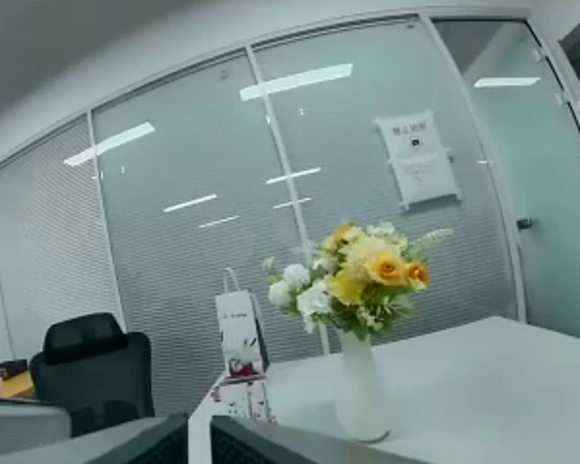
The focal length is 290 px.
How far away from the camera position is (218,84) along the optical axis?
1.61m

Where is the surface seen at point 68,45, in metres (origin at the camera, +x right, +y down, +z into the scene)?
(-1.550, -1.539, 1.682)

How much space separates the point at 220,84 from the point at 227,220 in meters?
0.80

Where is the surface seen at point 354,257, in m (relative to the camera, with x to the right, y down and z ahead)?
(0.085, 0.032, 0.402)

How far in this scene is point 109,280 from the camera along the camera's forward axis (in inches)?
57.61

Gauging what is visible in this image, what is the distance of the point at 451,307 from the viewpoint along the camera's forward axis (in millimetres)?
1415

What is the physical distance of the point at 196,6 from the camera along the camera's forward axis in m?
1.68

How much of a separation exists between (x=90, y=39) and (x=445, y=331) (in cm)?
271.4

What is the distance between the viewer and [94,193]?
5.042 ft

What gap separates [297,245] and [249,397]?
1.03m

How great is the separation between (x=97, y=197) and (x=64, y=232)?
34.1 centimetres

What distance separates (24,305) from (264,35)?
2.38 meters

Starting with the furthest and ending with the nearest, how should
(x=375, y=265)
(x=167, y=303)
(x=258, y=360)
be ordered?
(x=167, y=303), (x=258, y=360), (x=375, y=265)

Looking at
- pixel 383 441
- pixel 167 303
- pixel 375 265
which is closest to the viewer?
pixel 375 265

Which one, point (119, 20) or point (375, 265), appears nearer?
point (375, 265)

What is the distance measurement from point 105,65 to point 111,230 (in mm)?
1191

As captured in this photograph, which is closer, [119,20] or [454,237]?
[454,237]

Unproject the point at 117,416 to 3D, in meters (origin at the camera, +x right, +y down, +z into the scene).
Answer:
(-0.616, 0.696, 0.825)

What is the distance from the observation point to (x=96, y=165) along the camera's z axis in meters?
1.56

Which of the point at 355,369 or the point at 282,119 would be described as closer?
the point at 355,369

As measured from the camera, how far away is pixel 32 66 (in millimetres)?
1677

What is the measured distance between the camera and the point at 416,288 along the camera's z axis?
34.2cm

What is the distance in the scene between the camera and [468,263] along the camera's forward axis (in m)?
1.45
